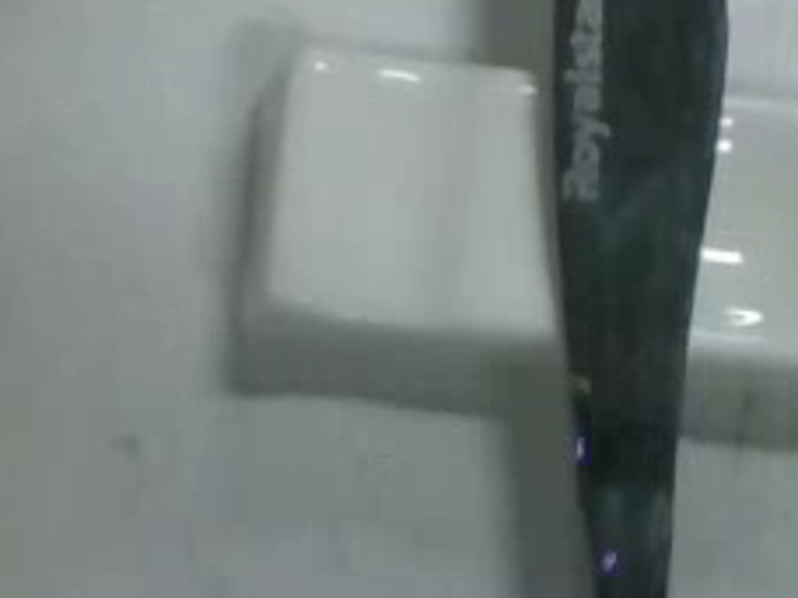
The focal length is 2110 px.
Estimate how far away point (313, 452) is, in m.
0.236
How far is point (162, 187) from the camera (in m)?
0.239
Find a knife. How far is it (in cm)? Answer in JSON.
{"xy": [631, 180], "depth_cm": 22.4}
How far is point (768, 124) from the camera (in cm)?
22.9
